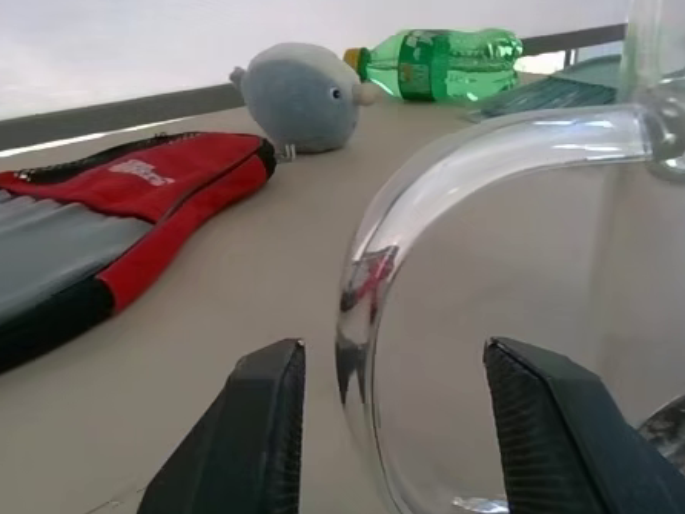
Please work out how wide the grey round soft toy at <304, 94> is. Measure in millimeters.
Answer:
80
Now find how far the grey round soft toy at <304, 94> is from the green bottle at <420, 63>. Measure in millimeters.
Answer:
189
